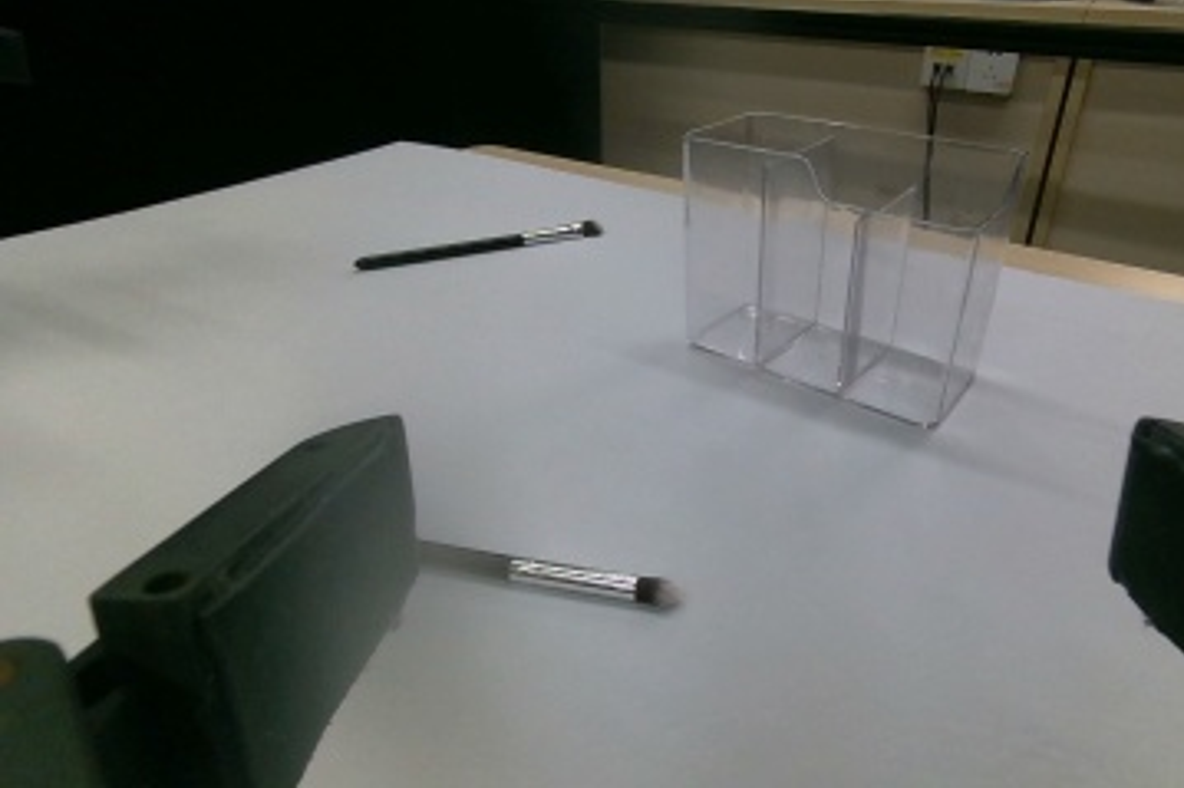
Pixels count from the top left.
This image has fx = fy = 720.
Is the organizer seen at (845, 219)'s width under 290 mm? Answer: Yes
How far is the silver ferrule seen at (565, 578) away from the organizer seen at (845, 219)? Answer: 164 mm
